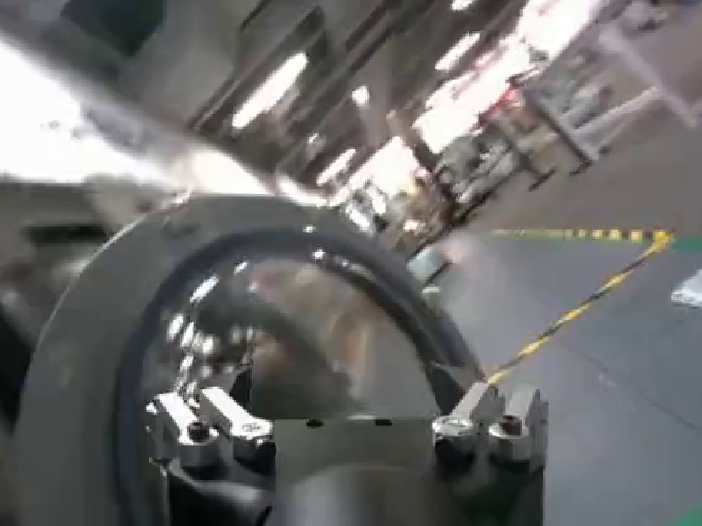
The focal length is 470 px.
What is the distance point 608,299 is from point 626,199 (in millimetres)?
1072

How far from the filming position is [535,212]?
13.732 feet

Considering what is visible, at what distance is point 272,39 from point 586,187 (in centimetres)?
412.6

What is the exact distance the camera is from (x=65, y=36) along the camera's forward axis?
4.012 meters

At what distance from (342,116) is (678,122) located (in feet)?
18.883

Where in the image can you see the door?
[76, 358]

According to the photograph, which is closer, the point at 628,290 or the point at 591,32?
the point at 628,290

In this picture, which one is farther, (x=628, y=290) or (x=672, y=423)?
(x=628, y=290)

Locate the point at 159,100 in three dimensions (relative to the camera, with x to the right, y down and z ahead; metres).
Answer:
(-2.060, -1.742, 4.953)

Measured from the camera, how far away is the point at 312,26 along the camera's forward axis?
632.7 centimetres

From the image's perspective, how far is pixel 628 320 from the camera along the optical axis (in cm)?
144.2

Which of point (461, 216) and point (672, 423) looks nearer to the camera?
point (672, 423)

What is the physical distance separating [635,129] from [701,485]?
379.3 cm

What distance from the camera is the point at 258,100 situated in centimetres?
637.9

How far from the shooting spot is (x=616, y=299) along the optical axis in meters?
1.612

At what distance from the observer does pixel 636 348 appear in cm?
128.2

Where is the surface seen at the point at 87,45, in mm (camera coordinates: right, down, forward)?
(-2457, -2036, 4256)

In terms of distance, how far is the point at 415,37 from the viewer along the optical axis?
8021 millimetres
